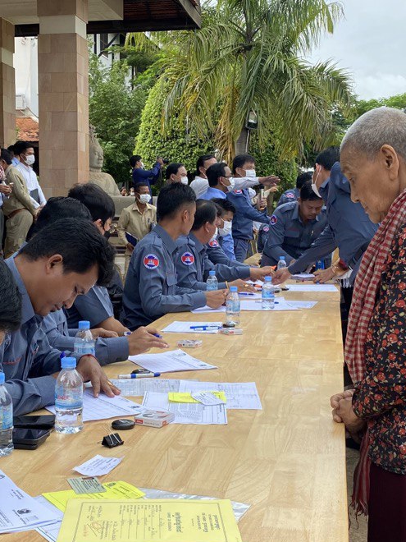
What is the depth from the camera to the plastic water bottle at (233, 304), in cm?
418.8
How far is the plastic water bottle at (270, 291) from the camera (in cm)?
480.5
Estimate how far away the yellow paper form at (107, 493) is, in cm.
161.3
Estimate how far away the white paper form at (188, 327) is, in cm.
379.6
